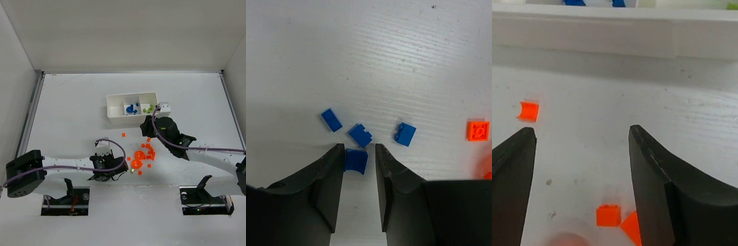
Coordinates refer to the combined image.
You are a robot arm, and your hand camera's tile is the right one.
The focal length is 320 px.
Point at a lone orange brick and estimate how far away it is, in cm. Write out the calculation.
Pixel: (528, 110)
Opposite edges: (527, 121), (530, 101)
Size in pixels = √((530 - 527)² + (121 - 101)²) = 20 px
True size ≈ 1.8 cm
Distance from the camera = focal length × true size / size in pixels = 320 × 1.8 / 20 = 28.8 cm
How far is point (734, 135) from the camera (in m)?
0.239
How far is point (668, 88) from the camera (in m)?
0.262
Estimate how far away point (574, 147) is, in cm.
27.5
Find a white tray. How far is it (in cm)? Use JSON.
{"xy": [599, 24], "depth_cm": 21.2}
